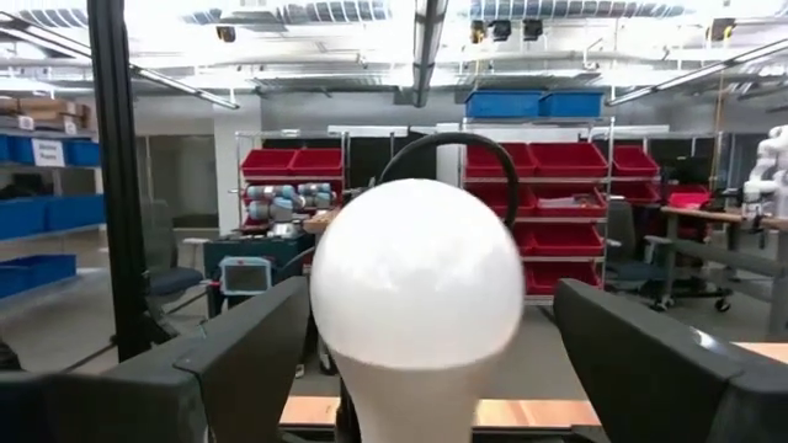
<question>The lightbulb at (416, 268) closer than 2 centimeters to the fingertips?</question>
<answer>yes</answer>
